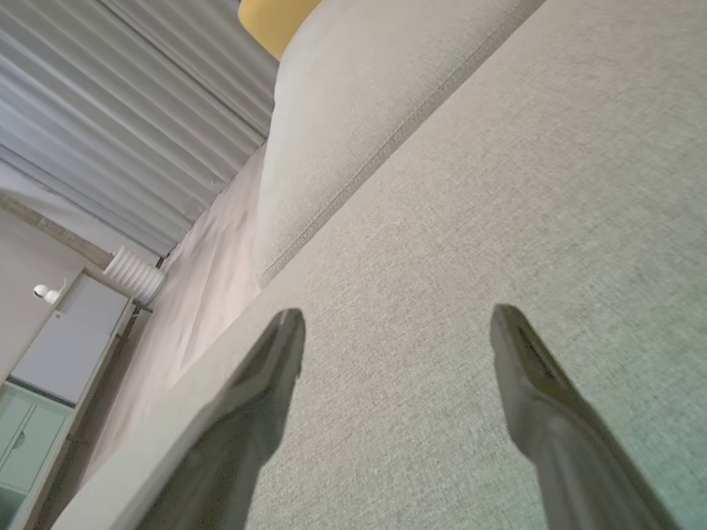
Question: How much extra depth does the spot at (285, 12) have over the spot at (390, 315)?
a: 107 centimetres
b: 229 centimetres
Answer: b: 229 centimetres

Question: How much extra depth does the spot at (156, 254) have over the spot at (248, 18)?
a: 160 centimetres
b: 284 centimetres
Answer: a: 160 centimetres

Question: How much extra depth does the spot at (151, 290) have over the spot at (337, 135)?
a: 147 centimetres
b: 498 centimetres
c: 271 centimetres
Answer: c: 271 centimetres

Question: how far between the spot at (147, 163) and the spot at (248, 18)
a: 23 centimetres
b: 168 centimetres
c: 45 centimetres
d: 87 centimetres
Answer: b: 168 centimetres

